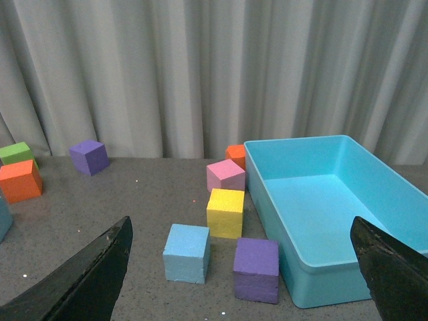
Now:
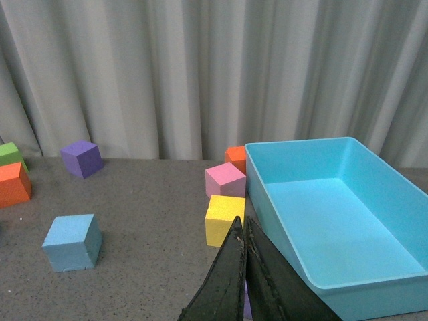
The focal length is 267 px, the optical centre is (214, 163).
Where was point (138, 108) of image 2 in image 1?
[142, 108]
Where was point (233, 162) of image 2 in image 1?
[233, 159]
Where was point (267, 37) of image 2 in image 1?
[265, 41]
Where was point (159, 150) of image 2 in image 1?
[163, 149]
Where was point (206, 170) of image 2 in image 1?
[208, 166]
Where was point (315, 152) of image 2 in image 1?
[312, 149]
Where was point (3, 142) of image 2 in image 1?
[14, 141]
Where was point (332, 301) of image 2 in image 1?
[321, 279]
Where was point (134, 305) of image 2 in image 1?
[140, 289]
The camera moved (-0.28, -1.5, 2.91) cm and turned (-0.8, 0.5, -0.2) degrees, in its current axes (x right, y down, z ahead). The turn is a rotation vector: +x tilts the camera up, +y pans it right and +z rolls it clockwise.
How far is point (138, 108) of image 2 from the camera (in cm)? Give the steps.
Same point in image 1: (142, 108)
Lens distortion: small
Corrected for the turn = (142, 108) rotated by (0.8, -0.5, 0.2) degrees = (139, 104)
Shift in y = 104 - 108 = -4 px, too small to triangulate
Depth ~ 60.9 cm
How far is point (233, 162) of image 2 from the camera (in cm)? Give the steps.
Same point in image 1: (233, 159)
Lens distortion: small
Corrected for the turn = (233, 159) rotated by (0.8, -0.5, 0.2) degrees = (231, 155)
Shift in y = 155 - 162 = -7 px, too small to triangulate
Depth ~ 56.2 cm
